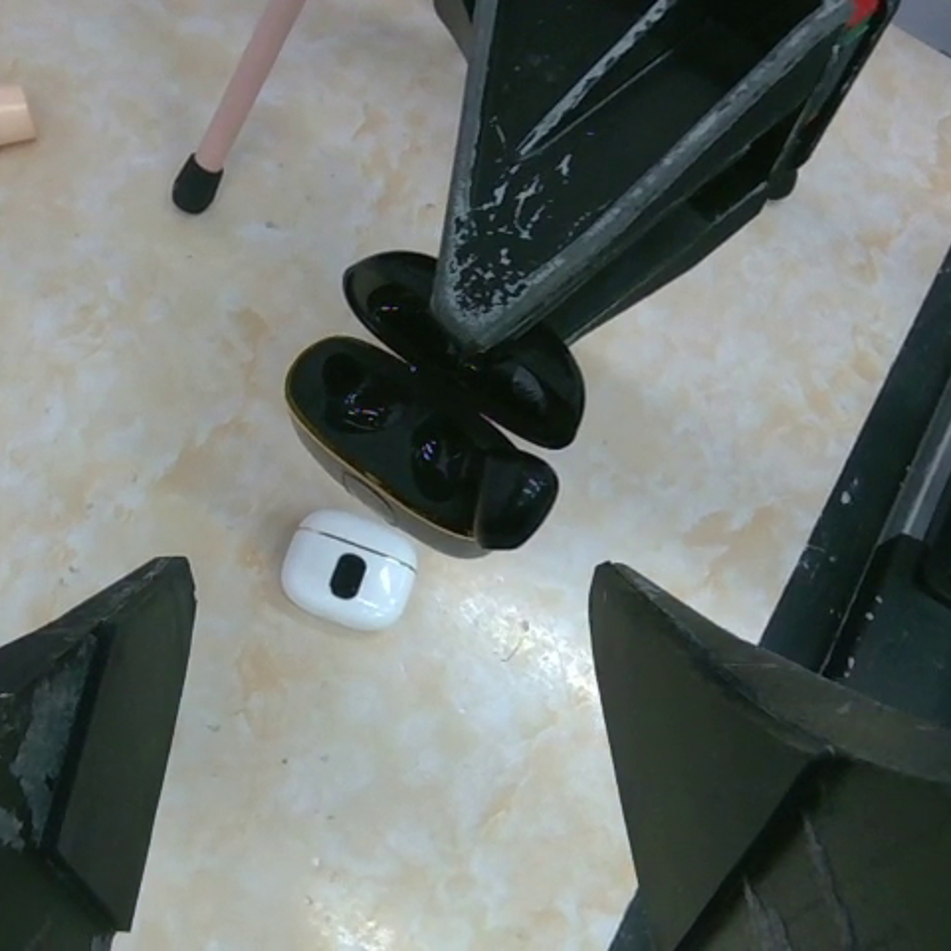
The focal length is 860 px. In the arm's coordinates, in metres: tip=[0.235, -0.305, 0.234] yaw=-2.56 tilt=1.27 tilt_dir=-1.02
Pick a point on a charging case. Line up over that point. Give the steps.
Charging case: pixel (397, 415)
Spot straight below the gripper: (324, 729)
Gap right in the picture ≈ 0.003 m
Gap up in the picture ≈ 0.033 m
Picture right, in the arm's axes = (cos(yaw), sin(yaw)) = (cos(-2.56), sin(-2.56)) = (-0.836, -0.549)
Picture up, in the arm's axes = (-sin(yaw), cos(yaw)) = (0.549, -0.836)
Move = gap right × picture right + gap up × picture up = 0.003 × (-0.836, -0.549) + 0.033 × (0.549, -0.836) = (0.016, -0.029) m
New position = tip + move = (0.235, -0.305) + (0.016, -0.029) = (0.251, -0.334) m
Distance to move = √(0.016² + (-0.029)²) = 0.033 m
Lined up to begin with (within 0.02 m)? 0.033 ≥ 0.02, so no
